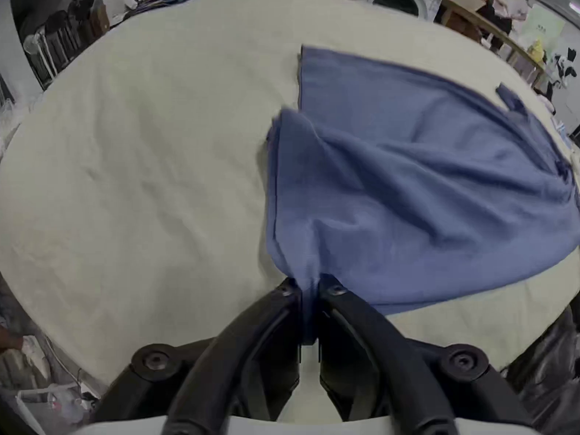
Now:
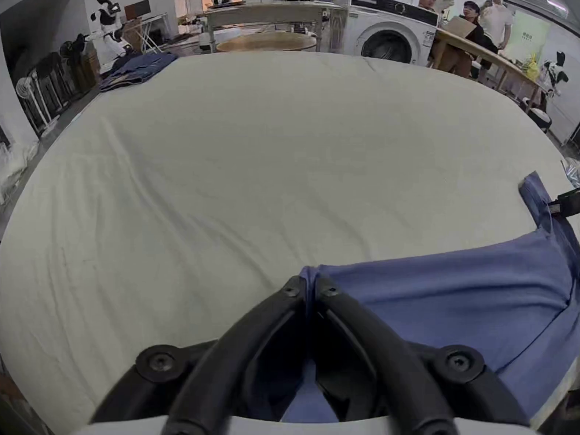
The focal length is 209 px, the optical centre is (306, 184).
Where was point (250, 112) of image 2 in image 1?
[278, 11]
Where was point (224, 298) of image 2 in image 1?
[260, 66]
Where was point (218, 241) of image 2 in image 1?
[258, 48]
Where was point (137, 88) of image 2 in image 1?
[173, 7]
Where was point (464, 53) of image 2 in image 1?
[472, 25]
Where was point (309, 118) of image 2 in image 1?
[323, 17]
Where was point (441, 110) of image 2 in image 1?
[432, 39]
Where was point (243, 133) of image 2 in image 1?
[275, 18]
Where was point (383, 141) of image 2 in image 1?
[378, 34]
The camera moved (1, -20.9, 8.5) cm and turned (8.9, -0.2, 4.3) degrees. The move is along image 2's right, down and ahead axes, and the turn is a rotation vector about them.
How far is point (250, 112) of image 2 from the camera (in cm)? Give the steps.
Same point in image 1: (278, 11)
Lens distortion: too large to triangulate
Depth ≈ 35.8 cm
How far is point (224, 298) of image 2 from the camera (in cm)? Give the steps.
Same point in image 1: (260, 66)
Lens distortion: too large to triangulate
Depth ≈ 16.4 cm
